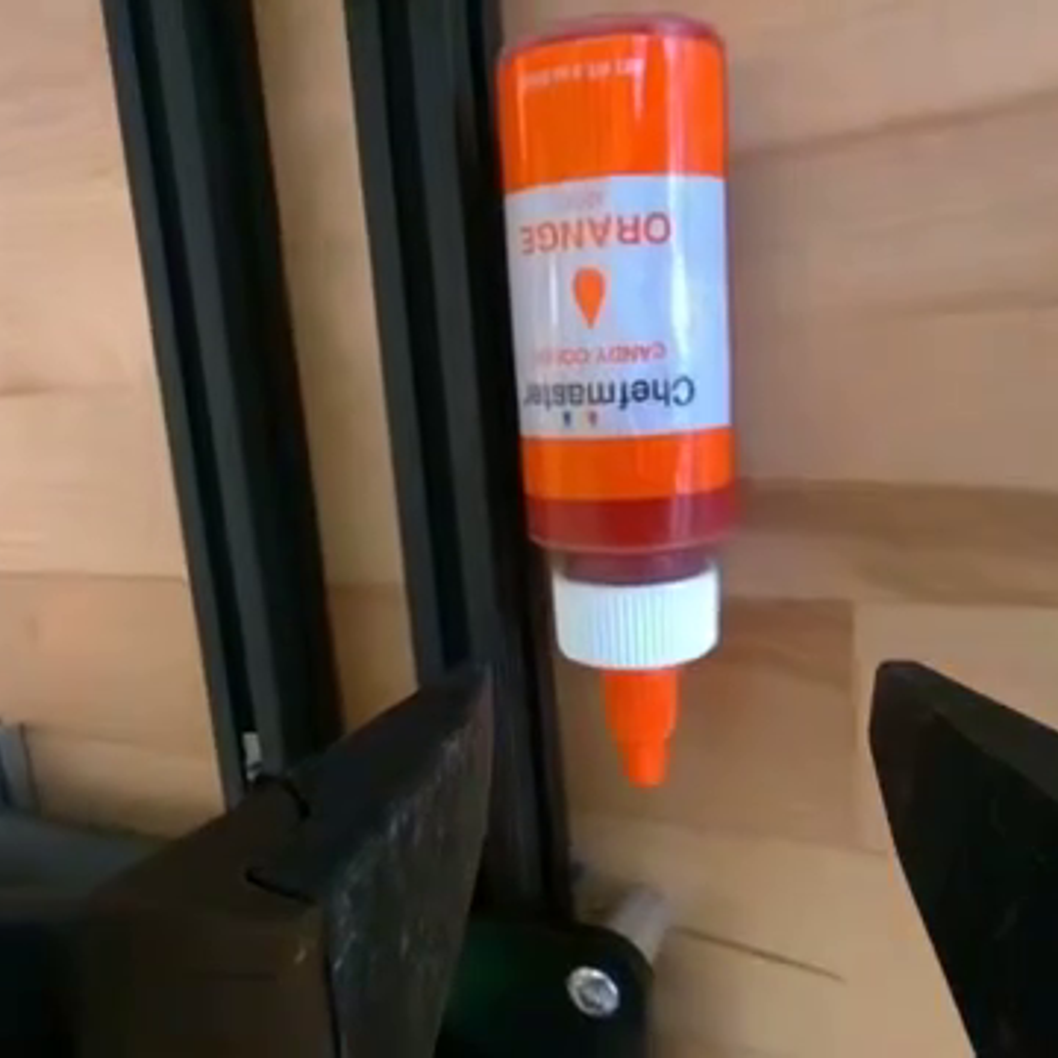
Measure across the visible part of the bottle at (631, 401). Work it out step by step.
True size ≈ 3.5 cm
Opposite edges: (522, 404), (730, 400)
Size in the image = √((730 - 522)² + (404 - 400)²) = 208 px
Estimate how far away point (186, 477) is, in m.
0.216
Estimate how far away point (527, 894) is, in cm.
19.7
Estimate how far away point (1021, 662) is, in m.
0.164
